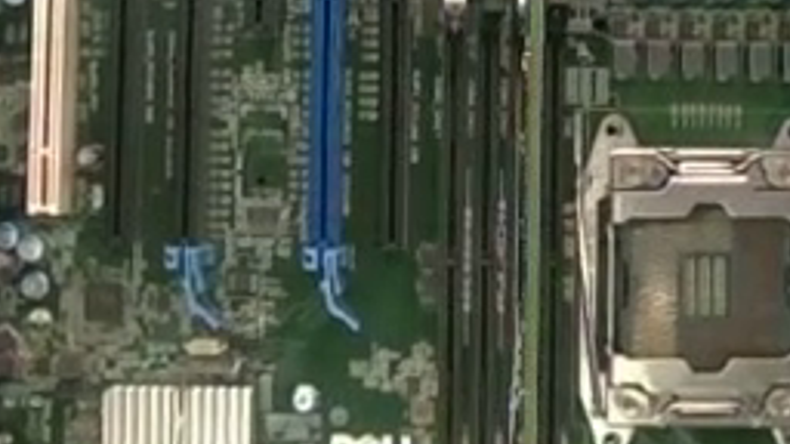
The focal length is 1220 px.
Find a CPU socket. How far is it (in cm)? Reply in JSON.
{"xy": [705, 242], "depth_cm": 36.9}
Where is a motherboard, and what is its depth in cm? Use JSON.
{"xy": [513, 155], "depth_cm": 37.1}
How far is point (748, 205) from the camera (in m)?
0.365
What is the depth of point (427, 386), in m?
0.369
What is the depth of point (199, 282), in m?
0.357
